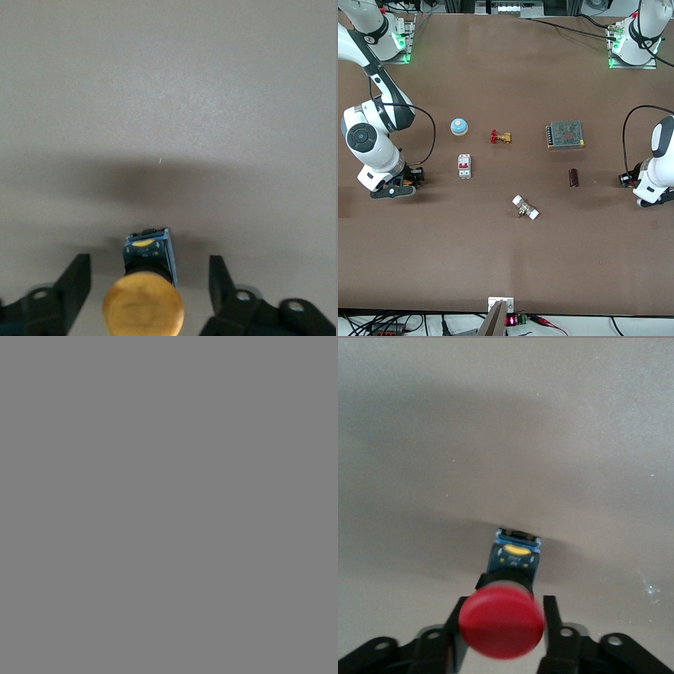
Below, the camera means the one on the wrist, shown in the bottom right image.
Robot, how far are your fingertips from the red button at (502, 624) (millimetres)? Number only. 43
